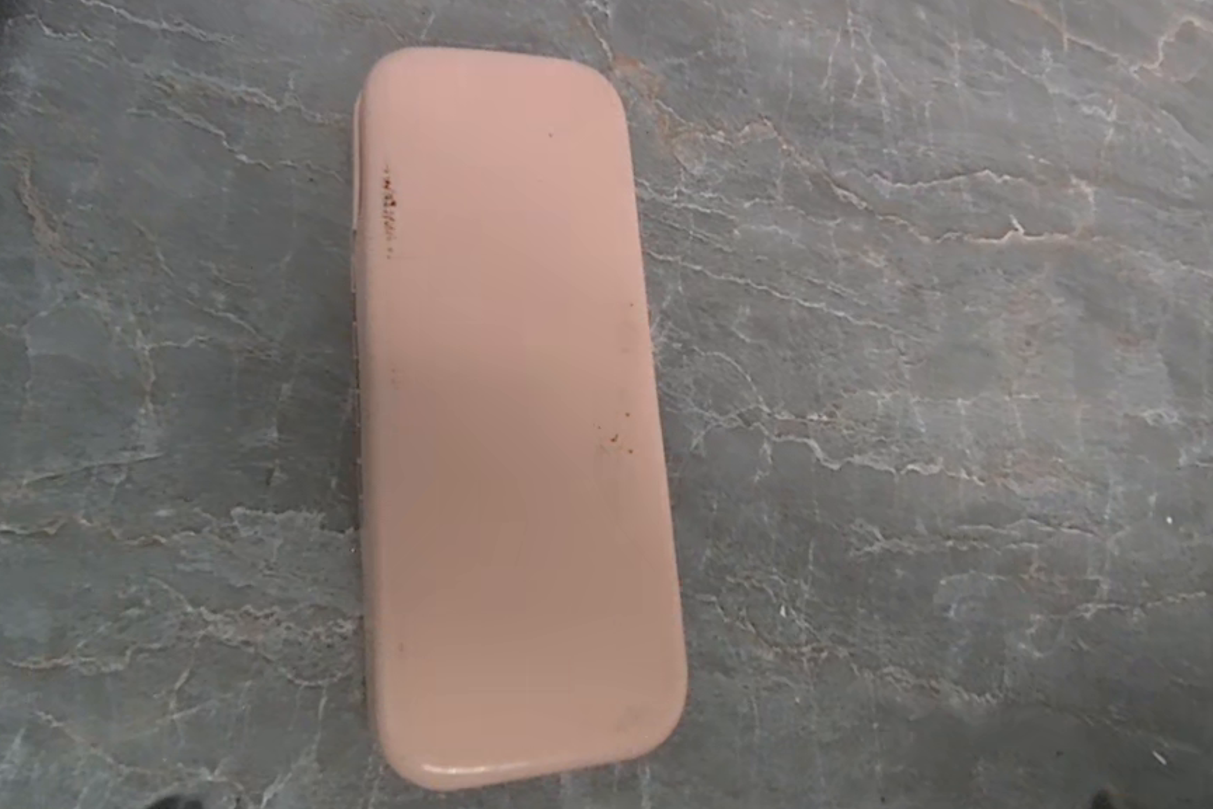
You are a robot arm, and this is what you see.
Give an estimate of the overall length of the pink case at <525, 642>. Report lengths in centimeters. 16 cm
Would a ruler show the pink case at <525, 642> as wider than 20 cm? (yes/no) no
